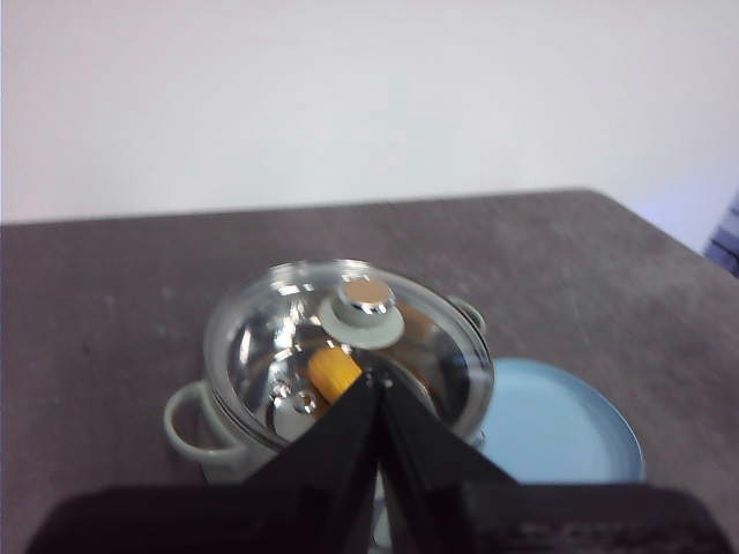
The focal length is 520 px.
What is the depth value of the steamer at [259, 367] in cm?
48.3
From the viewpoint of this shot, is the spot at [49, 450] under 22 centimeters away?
nope
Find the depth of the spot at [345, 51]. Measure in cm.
78.1
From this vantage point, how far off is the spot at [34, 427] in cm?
47.6
